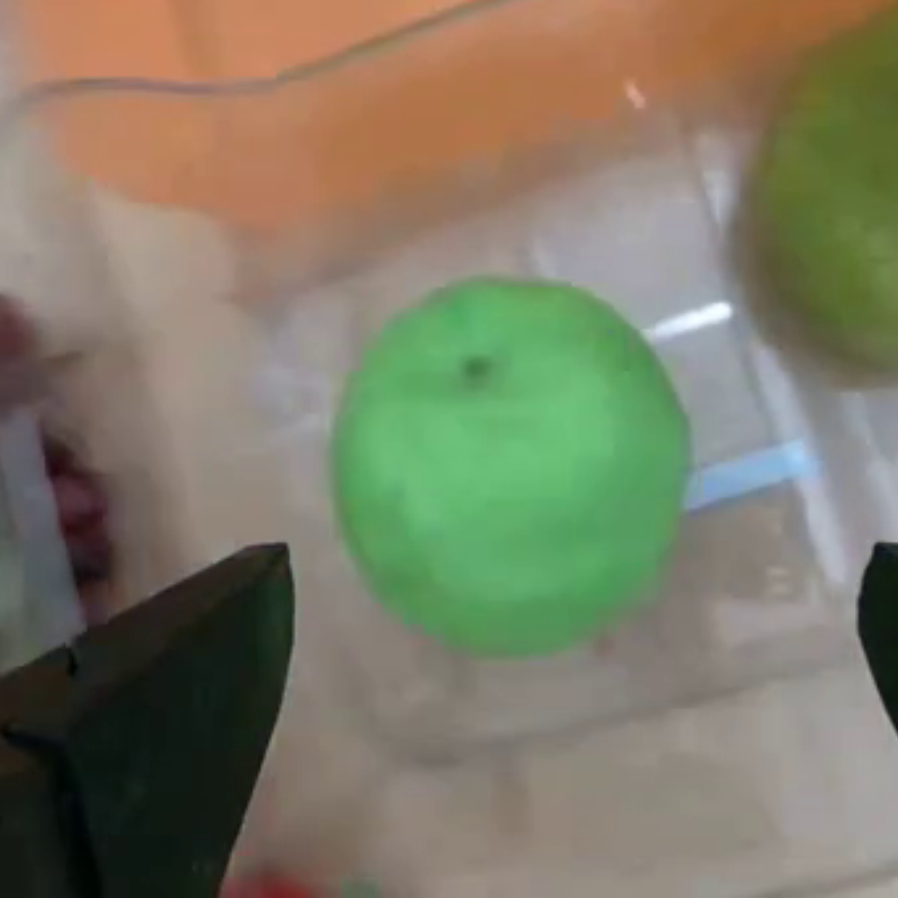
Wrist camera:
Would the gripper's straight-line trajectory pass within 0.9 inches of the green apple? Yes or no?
Yes
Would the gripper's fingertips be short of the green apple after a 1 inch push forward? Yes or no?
Yes
